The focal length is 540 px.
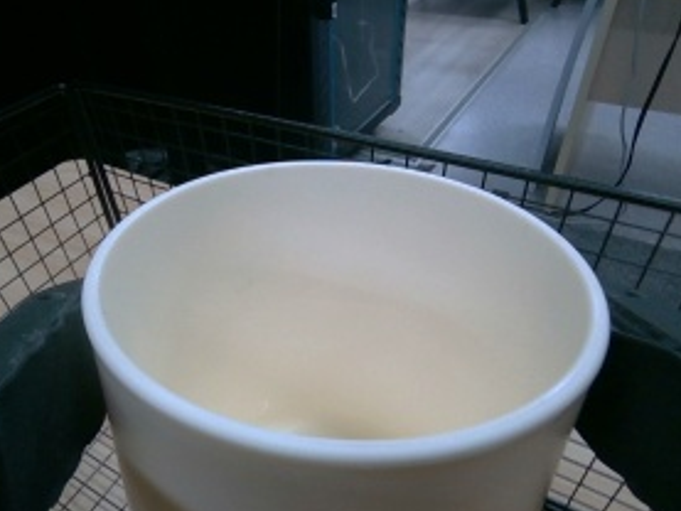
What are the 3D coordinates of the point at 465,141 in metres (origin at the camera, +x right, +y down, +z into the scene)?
(0.393, -0.363, 1.762)

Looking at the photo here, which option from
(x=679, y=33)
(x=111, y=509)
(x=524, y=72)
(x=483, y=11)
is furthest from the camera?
(x=483, y=11)

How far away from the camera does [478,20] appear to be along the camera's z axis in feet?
8.824

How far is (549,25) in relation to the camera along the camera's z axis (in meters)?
2.593

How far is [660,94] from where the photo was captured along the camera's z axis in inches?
47.48

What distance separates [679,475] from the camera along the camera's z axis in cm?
7.2

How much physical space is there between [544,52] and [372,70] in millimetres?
1006

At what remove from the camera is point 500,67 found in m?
2.224

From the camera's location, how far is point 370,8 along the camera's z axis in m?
1.580

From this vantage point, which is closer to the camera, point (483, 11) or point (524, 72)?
point (524, 72)

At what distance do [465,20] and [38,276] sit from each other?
2.712 meters

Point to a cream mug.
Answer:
(345, 354)

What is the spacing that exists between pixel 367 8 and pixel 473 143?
0.527m

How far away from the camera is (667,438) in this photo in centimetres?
7.3

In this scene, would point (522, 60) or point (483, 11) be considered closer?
point (522, 60)

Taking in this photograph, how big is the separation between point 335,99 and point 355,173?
1457 millimetres

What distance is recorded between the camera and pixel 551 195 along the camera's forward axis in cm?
144.8

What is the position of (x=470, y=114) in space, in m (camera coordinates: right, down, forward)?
(0.443, -0.487, 1.913)
